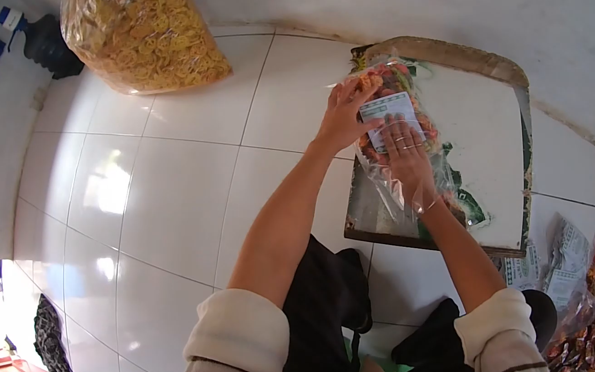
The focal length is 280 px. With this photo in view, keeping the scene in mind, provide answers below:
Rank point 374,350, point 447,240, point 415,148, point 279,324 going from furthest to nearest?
1. point 374,350
2. point 415,148
3. point 447,240
4. point 279,324

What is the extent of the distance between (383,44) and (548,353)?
97.1cm

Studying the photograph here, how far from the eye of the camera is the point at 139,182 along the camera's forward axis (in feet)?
2.789

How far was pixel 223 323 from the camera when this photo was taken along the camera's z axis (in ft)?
0.638

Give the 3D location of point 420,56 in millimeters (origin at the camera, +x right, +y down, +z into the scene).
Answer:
(251, -278, 502)

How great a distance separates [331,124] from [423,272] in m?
0.443

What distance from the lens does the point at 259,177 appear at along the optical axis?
2.458 ft

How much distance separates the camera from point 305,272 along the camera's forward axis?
330 mm

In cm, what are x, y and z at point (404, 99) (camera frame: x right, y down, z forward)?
(18.9, -15.9, 46.2)

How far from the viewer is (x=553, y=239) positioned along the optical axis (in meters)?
0.527

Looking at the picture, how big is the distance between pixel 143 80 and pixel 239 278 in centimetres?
71.4

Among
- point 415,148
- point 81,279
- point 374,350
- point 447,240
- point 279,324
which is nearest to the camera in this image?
point 279,324

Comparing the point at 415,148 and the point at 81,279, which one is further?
the point at 81,279

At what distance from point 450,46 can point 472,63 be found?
0.224ft

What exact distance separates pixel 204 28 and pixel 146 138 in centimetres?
41.4

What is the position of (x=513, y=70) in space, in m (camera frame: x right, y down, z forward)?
(0.456, -0.260, 0.432)

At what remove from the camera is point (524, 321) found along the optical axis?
19.5 centimetres

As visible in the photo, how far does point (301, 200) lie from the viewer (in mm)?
336

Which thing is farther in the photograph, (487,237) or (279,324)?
(487,237)

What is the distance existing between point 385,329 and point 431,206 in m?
0.389

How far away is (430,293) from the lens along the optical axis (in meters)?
0.599

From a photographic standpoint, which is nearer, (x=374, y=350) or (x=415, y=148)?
(x=415, y=148)

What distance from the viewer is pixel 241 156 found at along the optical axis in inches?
30.22
